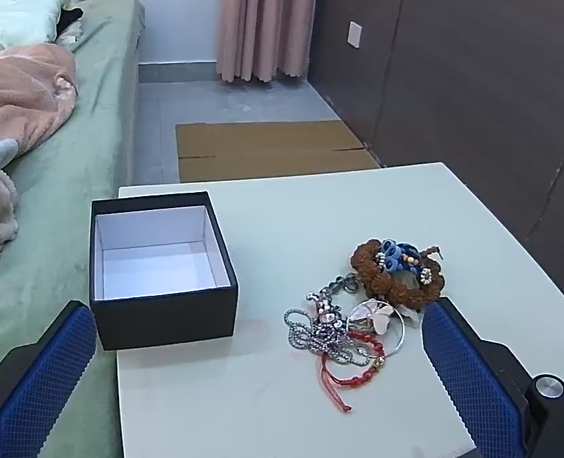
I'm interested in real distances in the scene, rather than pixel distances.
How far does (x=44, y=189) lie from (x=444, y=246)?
1.526ft

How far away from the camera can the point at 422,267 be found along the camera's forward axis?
14.11 inches

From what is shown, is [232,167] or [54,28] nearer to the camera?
[54,28]

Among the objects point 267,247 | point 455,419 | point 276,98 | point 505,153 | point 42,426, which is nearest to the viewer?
point 42,426

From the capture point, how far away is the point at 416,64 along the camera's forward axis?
3.682ft

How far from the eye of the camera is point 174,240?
379 millimetres

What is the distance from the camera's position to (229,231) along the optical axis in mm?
414

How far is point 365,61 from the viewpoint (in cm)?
139.5

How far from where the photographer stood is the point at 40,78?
550 mm

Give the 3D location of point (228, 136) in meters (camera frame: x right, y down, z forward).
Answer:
(-0.195, -0.338, 1.462)

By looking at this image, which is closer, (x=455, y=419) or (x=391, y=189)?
(x=455, y=419)

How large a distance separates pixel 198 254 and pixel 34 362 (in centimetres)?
30.3

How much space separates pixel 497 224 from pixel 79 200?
501 millimetres

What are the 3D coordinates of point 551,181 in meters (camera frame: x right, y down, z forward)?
(0.568, -0.084, 0.723)

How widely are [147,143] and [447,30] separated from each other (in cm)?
104.5

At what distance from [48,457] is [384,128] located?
1350 millimetres

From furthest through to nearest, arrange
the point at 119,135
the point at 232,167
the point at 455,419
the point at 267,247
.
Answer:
1. the point at 232,167
2. the point at 119,135
3. the point at 267,247
4. the point at 455,419

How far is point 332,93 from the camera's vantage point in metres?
1.709

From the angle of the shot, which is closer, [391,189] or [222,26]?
[391,189]

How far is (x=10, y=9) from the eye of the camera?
714mm

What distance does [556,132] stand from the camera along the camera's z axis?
688mm

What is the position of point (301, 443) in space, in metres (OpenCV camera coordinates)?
(0.015, 0.148, 0.255)

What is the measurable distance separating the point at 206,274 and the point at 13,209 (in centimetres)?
24.2
